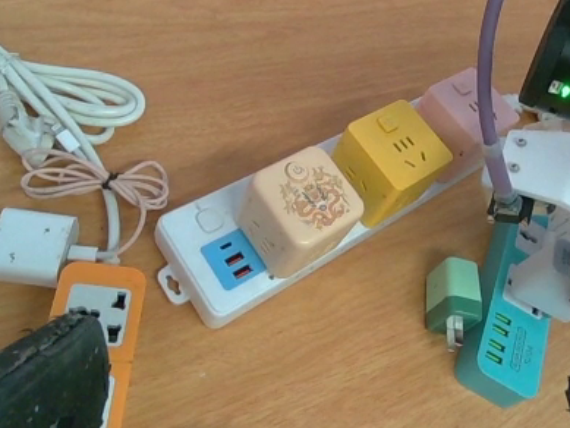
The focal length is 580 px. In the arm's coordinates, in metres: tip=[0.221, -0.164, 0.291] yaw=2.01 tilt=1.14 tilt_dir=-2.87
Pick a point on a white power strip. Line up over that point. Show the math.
White power strip: at (198, 223)
Spot straight below the gripper: below the picture
Gap right in the picture ≈ -0.008 m
Gap up in the picture ≈ 0.157 m
Picture right, in the arm's axes = (cos(yaw), sin(yaw)) = (cos(2.01), sin(2.01)) = (-0.425, 0.905)
Picture up, in the arm's axes = (-sin(yaw), cos(yaw)) = (-0.905, -0.425)
Move = gap right × picture right + gap up × picture up = -0.008 × (-0.425, 0.905) + 0.157 × (-0.905, -0.425) = (-0.139, -0.074) m
Goal = tip + move = (0.221, -0.164) + (-0.139, -0.074) = (0.082, -0.238) m
Length of the move = √((-0.139)² + (-0.074)²) = 0.157 m
Lined up to begin with (within 0.02 m)? 0.157 ≥ 0.02, so no
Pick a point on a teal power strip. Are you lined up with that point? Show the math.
Teal power strip: at (501, 358)
Spot straight below the gripper: below the picture
Gap right in the picture ≈ 0.210 m
Gap up in the picture ≈ 0.095 m
Picture right, in the arm's axes = (cos(yaw), sin(yaw)) = (cos(2.01), sin(2.01)) = (-0.425, 0.905)
Picture up, in the arm's axes = (-sin(yaw), cos(yaw)) = (-0.905, -0.425)
Move = gap right × picture right + gap up × picture up = 0.210 × (-0.425, 0.905) + 0.095 × (-0.905, -0.425) = (-0.175, 0.150) m
Goal = tip + move = (0.221, -0.164) + (-0.175, 0.150) = (0.046, -0.014) m
Length of the move = √((-0.175)² + 0.150²) = 0.230 m
Lined up (within 0.02 m)? 0.230 ≥ 0.02, so no
